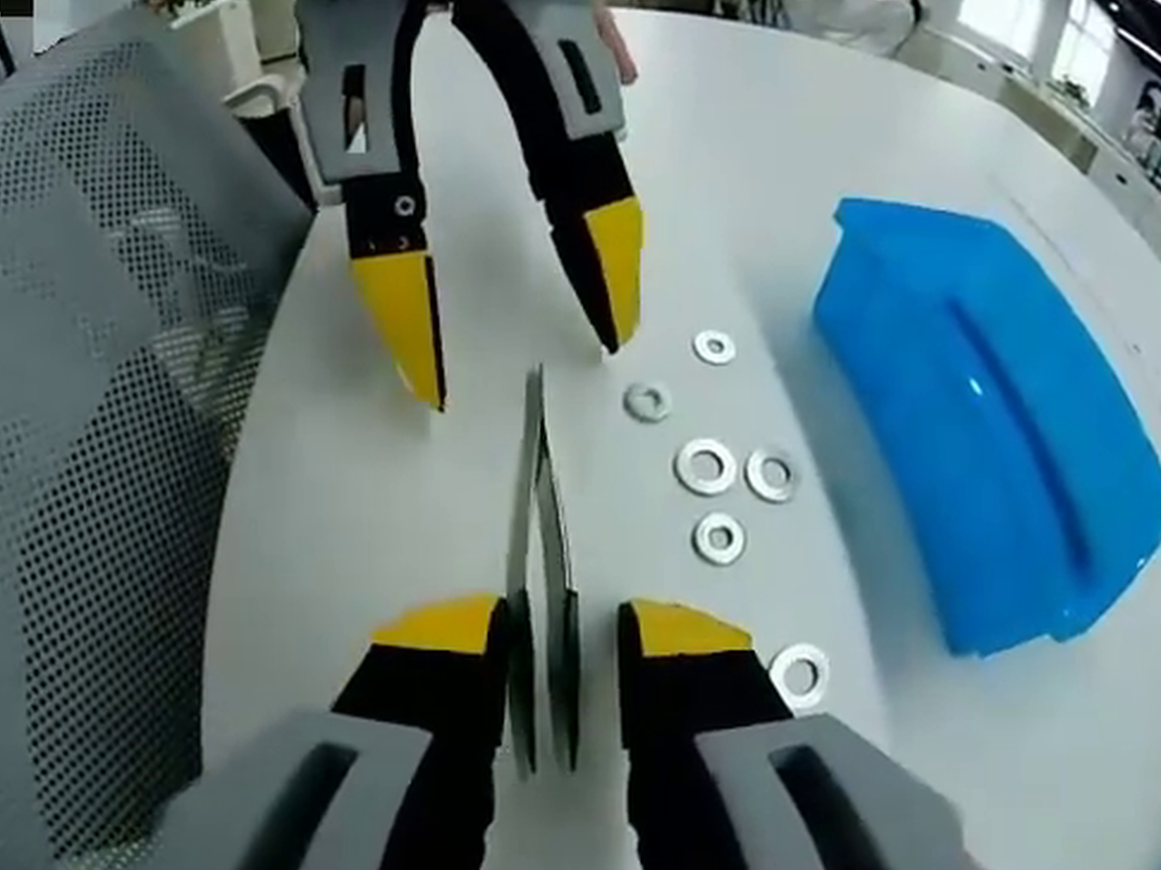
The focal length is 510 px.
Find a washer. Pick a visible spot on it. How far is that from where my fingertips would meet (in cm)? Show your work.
Where the fingertips would meet: pixel (584, 605), depth: about 12.5 cm
Washer: pixel (703, 483), depth: about 14.8 cm
Ahead = object depth - fingertip depth = 14.8 - 12.5 = 2.3 cm
Right of the fingertips: about 3.7 cm
Down from the fingertips: about -2.8 cm
Straight-line distance = sqrt(ahead^2 + right^2 + down^2) = sqrt(2.3^2 + 3.7^2 + (-2.8)^2) = 5.2 cm
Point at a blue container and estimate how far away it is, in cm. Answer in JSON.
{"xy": [980, 309], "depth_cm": 19.4}
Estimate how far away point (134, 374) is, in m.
0.151
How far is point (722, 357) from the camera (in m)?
0.181
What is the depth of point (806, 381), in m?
0.176
